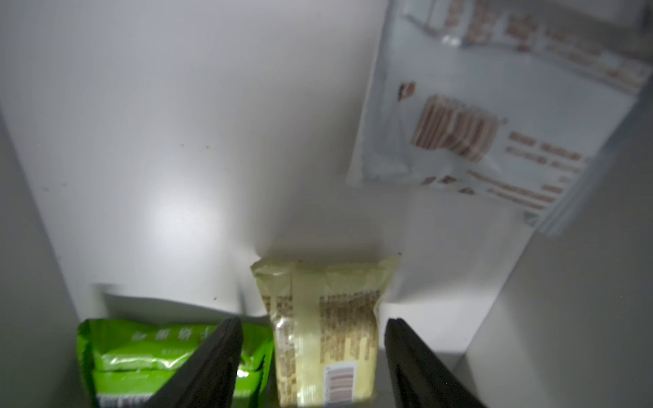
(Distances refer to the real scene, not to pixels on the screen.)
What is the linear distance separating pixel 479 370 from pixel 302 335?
0.098 m

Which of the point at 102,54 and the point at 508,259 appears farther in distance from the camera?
the point at 508,259

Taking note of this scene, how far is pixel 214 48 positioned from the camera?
0.202ft

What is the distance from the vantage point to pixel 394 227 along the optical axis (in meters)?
0.088

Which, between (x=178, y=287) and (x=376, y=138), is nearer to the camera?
(x=376, y=138)

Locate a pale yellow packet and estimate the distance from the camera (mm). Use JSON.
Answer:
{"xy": [329, 282], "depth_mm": 81}

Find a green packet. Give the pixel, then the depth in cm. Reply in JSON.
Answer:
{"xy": [141, 350], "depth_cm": 8.8}

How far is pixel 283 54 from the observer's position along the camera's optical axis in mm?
63

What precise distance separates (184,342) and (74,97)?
8.6 cm

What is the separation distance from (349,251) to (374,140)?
4.5cm

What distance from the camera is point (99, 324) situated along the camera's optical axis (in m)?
0.092

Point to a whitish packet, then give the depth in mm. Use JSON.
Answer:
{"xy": [476, 124], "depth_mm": 59}

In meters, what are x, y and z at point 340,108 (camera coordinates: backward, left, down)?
(-0.070, -0.007, -0.026)

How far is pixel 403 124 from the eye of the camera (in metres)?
0.060

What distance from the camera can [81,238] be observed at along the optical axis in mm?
81

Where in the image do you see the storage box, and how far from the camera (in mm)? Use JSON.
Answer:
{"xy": [176, 142], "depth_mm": 71}

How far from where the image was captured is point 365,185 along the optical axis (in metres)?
0.081

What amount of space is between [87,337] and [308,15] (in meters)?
0.133

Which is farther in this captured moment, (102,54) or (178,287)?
(178,287)

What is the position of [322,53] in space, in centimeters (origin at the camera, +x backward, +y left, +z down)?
(-6.4, -0.2, -3.8)

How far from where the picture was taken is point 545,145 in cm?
6.4
